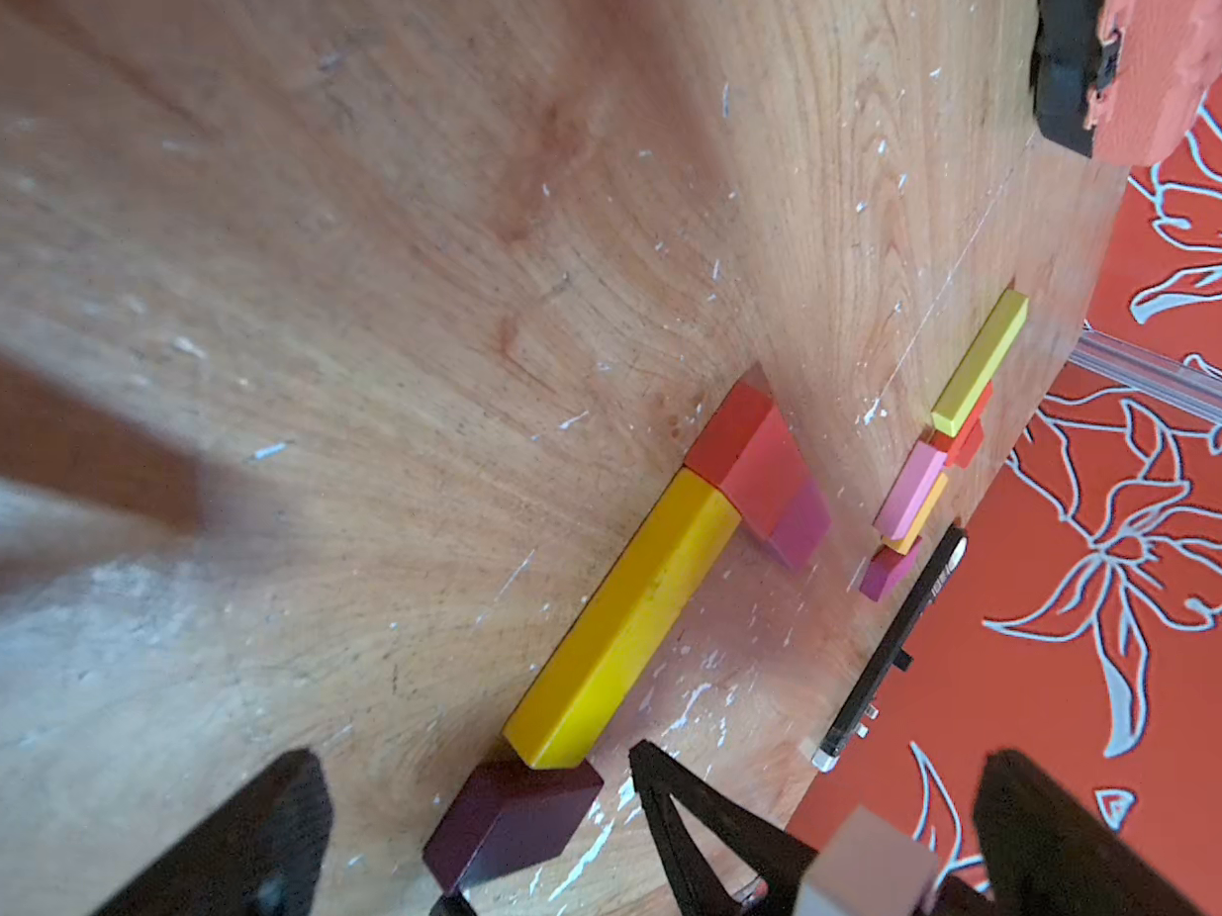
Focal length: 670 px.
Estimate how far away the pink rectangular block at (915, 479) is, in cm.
39.6
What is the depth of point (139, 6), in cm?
7.0
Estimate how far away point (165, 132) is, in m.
0.076
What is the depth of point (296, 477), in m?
0.108
